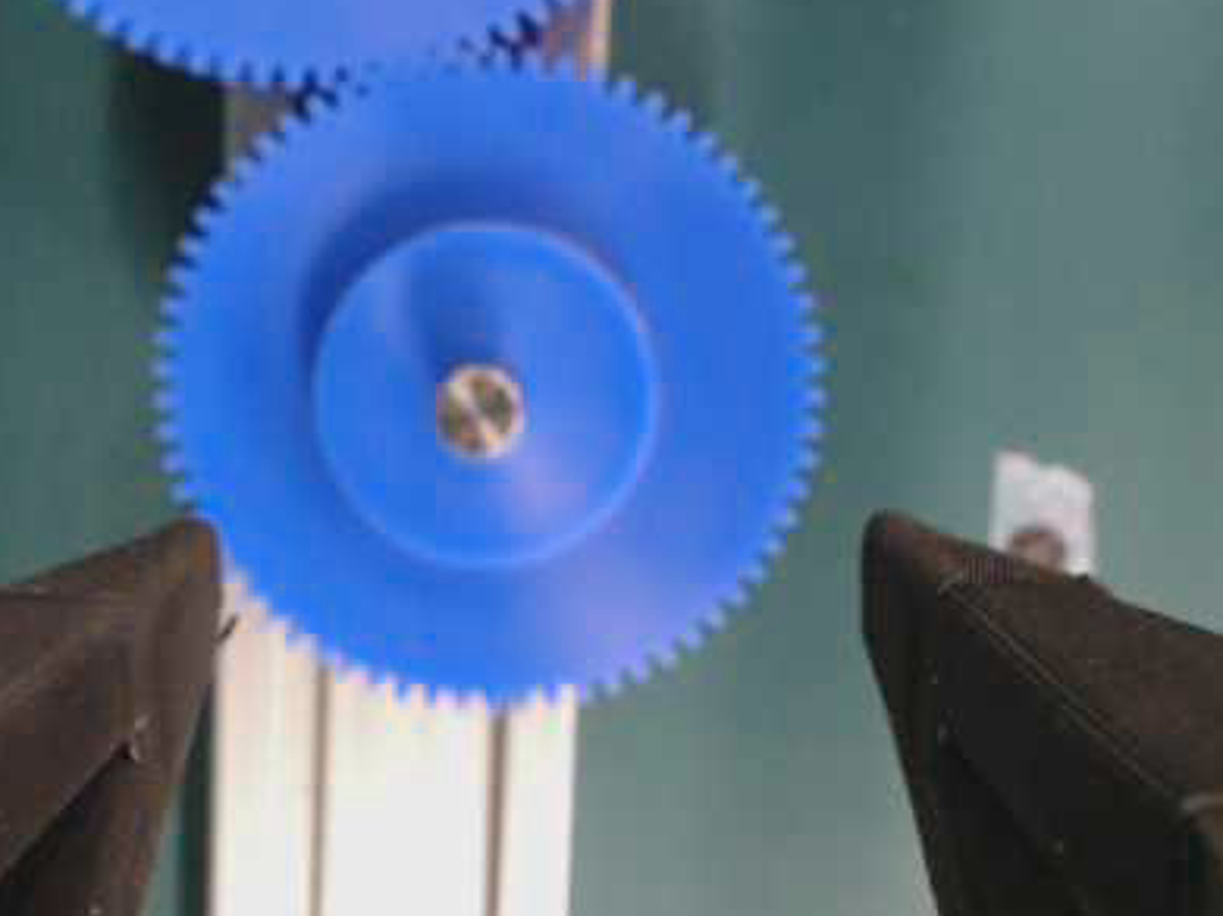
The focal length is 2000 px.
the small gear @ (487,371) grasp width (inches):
4.0
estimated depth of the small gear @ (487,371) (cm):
28.1
